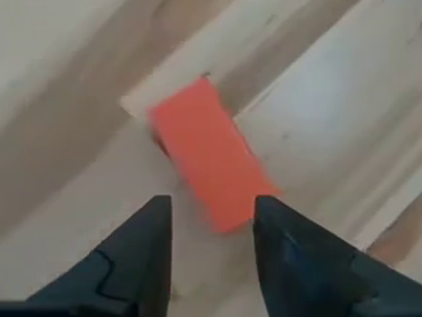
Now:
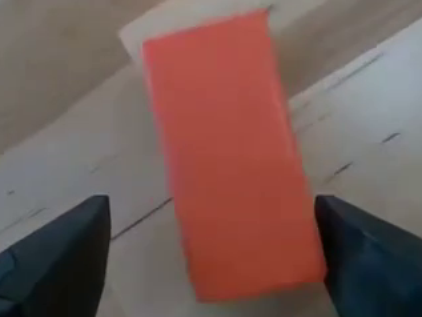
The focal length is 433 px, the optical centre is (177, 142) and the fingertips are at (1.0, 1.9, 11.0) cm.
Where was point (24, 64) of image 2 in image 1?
[63, 130]
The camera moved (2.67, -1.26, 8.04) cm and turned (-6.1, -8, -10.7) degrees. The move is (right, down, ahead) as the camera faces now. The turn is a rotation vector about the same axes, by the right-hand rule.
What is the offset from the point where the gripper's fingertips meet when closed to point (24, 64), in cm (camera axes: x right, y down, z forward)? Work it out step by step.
In image 1: (63, 130)
Lens distortion: small
Corrected for the turn = (63, 130) rotated by (6.1, 8, 10.7) degrees = (133, 69)
Disparity in x = 133 - 24 = 109 px
Pixels from centre = 133 - 177 = -44 px
Depth = (focal length * move right - pixels from centre * move ahead) / disparity = (433 * 2.67 - (-44) * 8.04) / 109 = (1156.11 - (-353.76)) / 109 = 1509.87 / 109 = 13.9 cm
Right of the camera = (x - centre x) * depth / focal length = (24 - 177) * 13.9 / 433 = -4.9 cm
Down from the camera = (y - centre y) * depth / focal length = (64 - 142) * 13.9 / 433 = -2.5 cm
Offset = (right, down, depth) - fingertips = (-4.9, -2.5, 13.9) - (1.0, 1.9, 11.0) = (-5.9, -4.4, 2.9) cm
If I closed now, would that point be between the fingertips? no
